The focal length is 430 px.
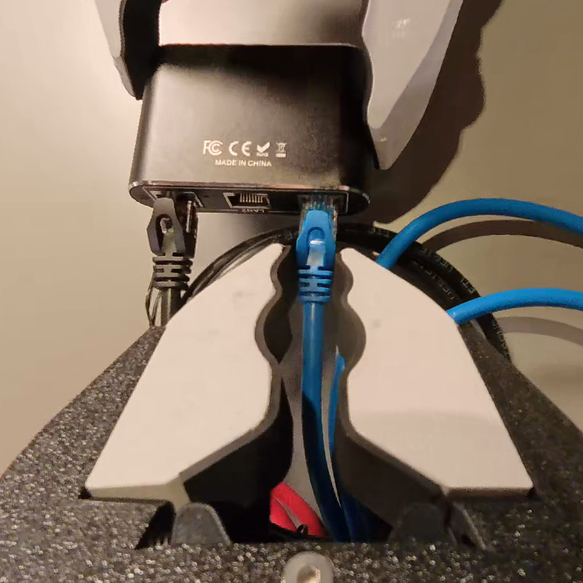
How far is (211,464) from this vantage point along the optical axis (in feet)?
0.220

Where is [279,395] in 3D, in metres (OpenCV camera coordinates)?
(-0.002, 0.019, 0.078)

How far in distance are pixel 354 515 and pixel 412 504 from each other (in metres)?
0.074

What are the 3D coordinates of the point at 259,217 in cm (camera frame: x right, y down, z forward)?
(-1.3, -3.1, 18.3)

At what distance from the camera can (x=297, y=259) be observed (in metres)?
0.130

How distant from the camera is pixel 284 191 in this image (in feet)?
0.418

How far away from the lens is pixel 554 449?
0.220 feet

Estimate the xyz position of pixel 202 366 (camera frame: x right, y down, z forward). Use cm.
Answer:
(-1.7, 1.4, 8.5)

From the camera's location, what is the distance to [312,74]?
0.132m

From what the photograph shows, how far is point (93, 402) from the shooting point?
7.8cm

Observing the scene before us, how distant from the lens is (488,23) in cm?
18.0

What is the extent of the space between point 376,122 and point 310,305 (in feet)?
0.189

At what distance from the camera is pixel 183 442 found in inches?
2.79

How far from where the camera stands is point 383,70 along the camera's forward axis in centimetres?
11.6
